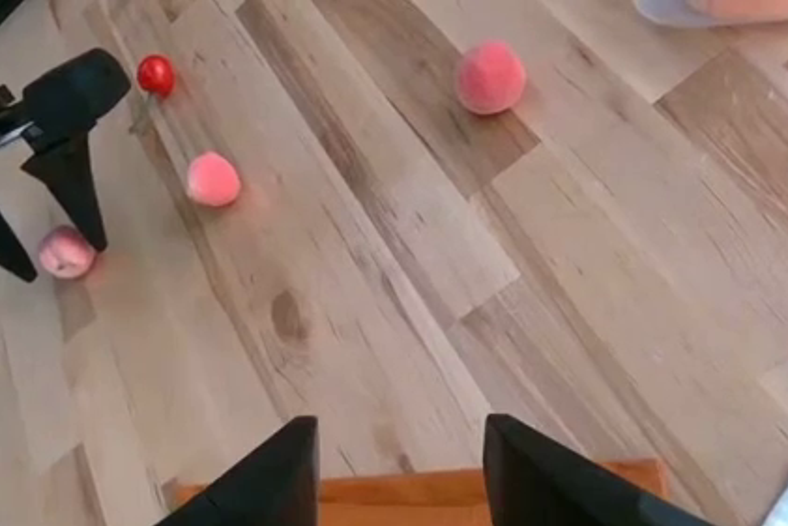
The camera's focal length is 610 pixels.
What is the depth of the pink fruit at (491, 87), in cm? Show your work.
Physical size ≈ 3.2 cm
Opposite edges: (491, 42), (491, 113)
Size in pixels = 113 − 42 = 71 px
Depth = focal length × physical size / size in pixels = 610 × 3.2 / 71 = 27.5 cm
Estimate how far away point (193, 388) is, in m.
0.34
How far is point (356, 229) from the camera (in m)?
0.32
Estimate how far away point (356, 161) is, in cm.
33.3
